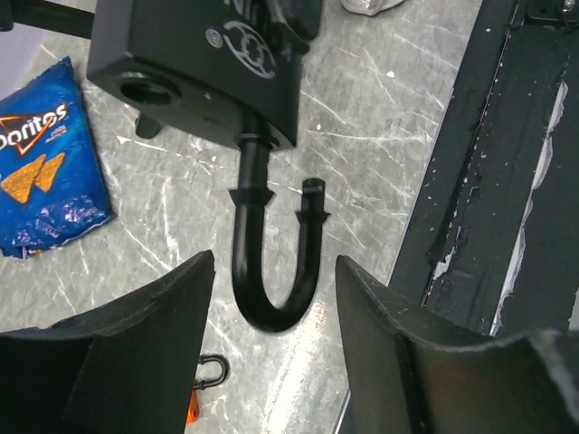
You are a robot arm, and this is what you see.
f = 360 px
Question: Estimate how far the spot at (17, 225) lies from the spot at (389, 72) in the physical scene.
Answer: 21 inches

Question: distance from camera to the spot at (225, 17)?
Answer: 3 inches

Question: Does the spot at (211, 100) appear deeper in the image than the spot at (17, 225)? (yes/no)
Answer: No

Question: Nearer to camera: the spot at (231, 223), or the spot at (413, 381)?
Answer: The spot at (413, 381)

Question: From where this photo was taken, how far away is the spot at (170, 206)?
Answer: 18 inches

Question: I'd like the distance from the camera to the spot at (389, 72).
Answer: 17 inches

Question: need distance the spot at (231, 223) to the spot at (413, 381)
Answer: 15 inches

